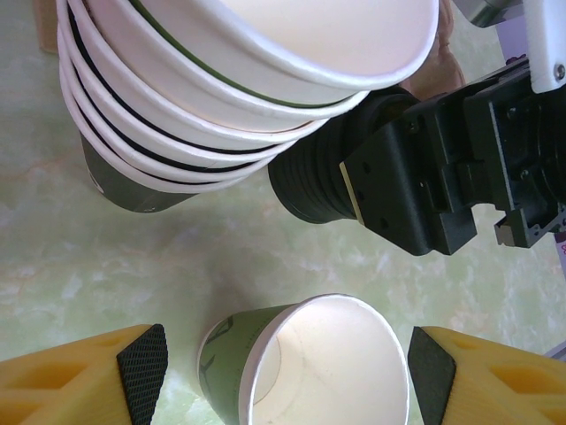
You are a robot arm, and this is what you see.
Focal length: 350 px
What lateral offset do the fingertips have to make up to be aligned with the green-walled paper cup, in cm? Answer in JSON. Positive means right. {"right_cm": 2.2}
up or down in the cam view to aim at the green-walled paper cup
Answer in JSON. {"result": "down"}
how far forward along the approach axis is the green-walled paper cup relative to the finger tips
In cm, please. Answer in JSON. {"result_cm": 7.9}
